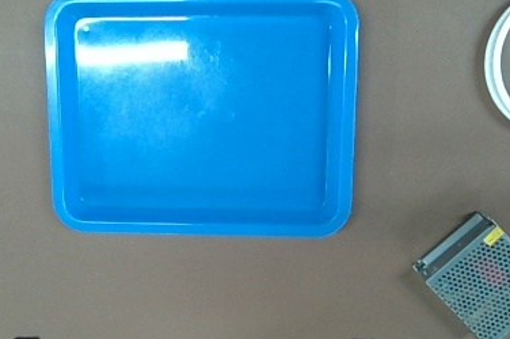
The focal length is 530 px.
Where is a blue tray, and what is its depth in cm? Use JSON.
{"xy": [202, 103], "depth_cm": 59.4}
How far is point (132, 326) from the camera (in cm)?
64.4
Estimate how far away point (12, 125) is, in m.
0.61
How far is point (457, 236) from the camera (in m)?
0.59
